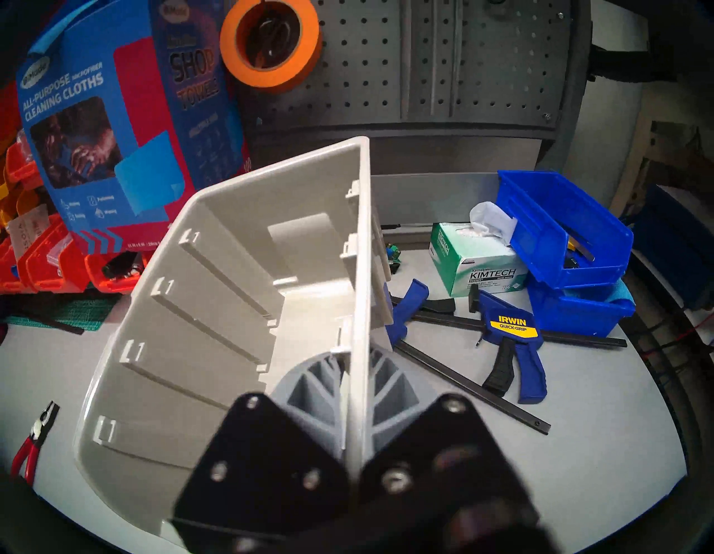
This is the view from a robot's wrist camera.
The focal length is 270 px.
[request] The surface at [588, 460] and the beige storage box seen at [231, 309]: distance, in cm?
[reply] Approximately 37.9 centimeters.
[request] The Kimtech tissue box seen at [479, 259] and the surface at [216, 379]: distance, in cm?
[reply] Approximately 34.2 centimeters.
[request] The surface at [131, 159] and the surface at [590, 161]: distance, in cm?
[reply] Approximately 79.4 centimeters.
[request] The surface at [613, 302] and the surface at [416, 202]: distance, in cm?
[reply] Approximately 30.4 centimeters.
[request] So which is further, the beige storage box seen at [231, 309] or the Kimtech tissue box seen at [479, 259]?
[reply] That would be the Kimtech tissue box.
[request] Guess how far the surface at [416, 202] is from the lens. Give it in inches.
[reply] Roughly 16.2 inches from the viewpoint.
